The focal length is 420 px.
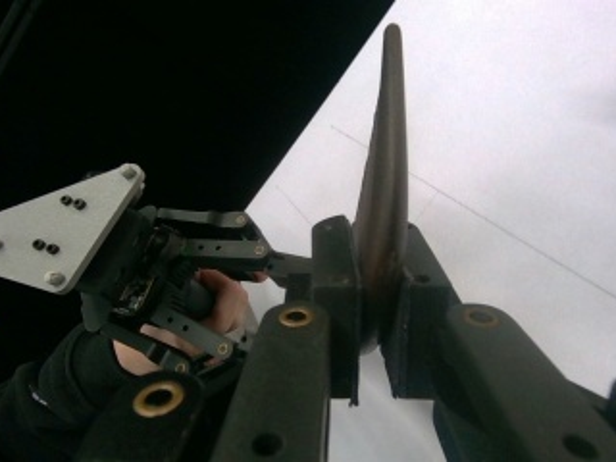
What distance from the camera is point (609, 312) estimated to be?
0.20 metres

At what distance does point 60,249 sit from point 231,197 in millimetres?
1016

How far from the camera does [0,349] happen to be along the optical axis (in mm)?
1213

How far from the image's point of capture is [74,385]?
0.33 m

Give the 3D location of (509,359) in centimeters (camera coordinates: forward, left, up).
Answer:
(6.1, -3.0, -1.9)

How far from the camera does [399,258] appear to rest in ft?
0.28

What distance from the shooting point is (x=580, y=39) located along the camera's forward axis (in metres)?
0.27

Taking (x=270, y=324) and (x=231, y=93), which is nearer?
(x=270, y=324)

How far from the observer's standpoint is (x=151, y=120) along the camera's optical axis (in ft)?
3.36

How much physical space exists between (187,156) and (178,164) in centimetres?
3.2

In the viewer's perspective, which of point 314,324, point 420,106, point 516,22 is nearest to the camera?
point 314,324

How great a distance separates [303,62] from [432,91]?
78.5 centimetres

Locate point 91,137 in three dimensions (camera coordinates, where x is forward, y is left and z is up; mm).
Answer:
(999, 510, 220)

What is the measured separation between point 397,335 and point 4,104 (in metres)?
1.11

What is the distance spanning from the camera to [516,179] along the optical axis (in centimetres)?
26.7

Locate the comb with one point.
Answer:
(384, 145)

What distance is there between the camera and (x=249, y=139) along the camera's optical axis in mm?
1121

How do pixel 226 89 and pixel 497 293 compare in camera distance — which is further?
pixel 226 89
